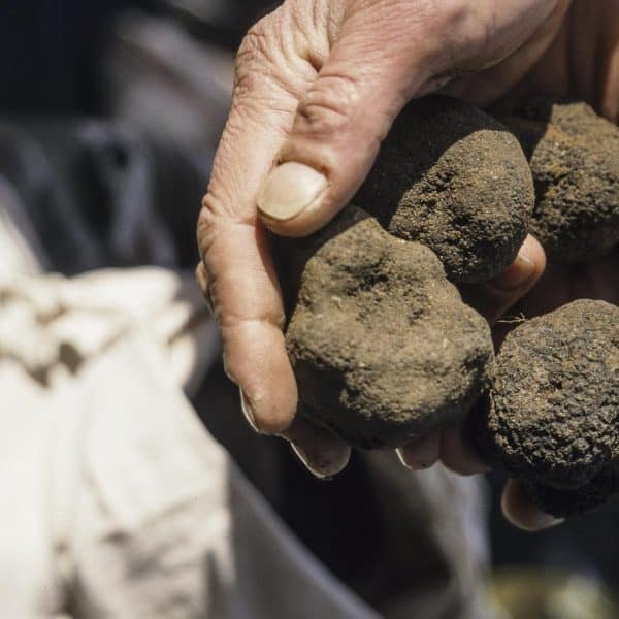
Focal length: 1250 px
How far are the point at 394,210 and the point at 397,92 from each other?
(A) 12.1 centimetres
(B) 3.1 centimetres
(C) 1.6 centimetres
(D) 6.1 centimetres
(B) 3.1 centimetres

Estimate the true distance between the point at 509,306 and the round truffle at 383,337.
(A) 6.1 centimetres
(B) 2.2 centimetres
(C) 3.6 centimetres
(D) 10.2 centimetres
(A) 6.1 centimetres

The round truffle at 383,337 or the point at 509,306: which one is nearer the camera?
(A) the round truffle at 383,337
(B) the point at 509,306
(A) the round truffle at 383,337

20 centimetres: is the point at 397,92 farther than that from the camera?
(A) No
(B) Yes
(B) Yes

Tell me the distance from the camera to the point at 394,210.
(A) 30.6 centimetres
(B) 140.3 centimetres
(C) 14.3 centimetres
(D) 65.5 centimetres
(A) 30.6 centimetres

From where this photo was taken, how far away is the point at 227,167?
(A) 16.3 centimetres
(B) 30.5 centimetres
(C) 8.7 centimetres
(B) 30.5 centimetres

